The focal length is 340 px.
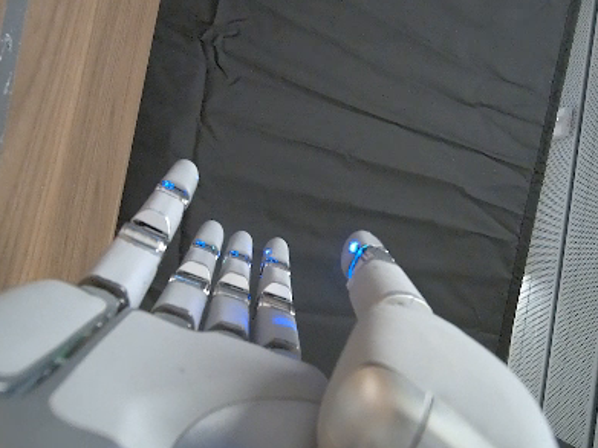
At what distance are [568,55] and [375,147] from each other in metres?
0.537

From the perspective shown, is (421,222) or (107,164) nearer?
(107,164)

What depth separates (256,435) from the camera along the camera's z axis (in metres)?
0.057

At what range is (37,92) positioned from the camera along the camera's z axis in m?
0.230

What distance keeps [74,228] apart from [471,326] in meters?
0.765

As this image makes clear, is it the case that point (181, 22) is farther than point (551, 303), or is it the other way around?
point (551, 303)

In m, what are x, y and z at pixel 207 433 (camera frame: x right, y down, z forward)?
(-0.016, 0.034, 0.056)

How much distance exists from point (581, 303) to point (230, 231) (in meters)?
1.469

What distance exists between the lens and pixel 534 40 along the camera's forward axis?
2.639ft

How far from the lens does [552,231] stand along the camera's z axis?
1527mm

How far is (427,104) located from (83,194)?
0.653 meters

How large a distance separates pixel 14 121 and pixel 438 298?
2.394 feet

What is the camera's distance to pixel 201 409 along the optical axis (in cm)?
5.9

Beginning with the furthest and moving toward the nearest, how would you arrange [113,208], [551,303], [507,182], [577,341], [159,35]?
[551,303], [577,341], [507,182], [159,35], [113,208]

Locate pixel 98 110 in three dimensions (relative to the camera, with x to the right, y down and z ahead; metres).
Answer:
(-0.194, -0.100, 0.330)

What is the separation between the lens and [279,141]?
24.18 inches

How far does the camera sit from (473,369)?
60 millimetres

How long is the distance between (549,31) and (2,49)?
100.8 centimetres

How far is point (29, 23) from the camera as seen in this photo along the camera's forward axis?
0.700ft

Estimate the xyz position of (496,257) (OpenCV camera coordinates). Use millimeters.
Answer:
(442, 73, 771)

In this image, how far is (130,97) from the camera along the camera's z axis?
413 millimetres

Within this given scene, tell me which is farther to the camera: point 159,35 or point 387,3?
point 387,3

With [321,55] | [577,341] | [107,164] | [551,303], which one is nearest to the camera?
[107,164]
